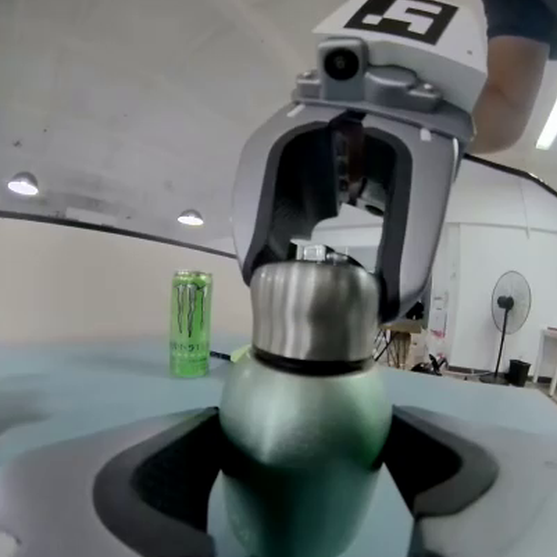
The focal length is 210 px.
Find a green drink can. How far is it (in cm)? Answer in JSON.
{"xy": [190, 324], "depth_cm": 25.2}
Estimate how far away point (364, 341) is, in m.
0.082
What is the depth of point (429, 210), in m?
0.068
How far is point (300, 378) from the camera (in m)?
0.076
